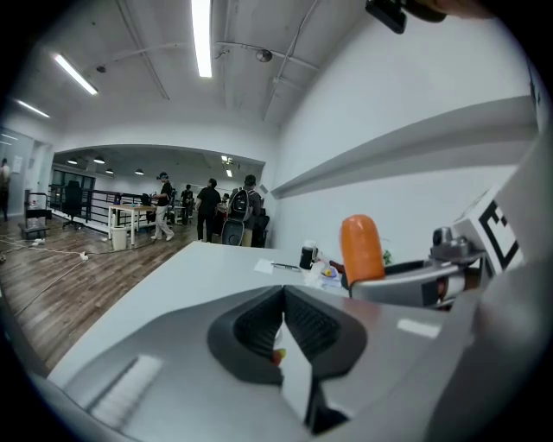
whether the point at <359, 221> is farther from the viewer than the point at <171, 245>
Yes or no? No.
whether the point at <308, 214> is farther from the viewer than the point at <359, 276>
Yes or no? Yes.
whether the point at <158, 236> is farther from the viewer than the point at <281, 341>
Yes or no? Yes.
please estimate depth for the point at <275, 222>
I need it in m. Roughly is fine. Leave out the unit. 2.4
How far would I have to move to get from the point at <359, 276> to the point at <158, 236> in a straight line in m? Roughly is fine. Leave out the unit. 3.7
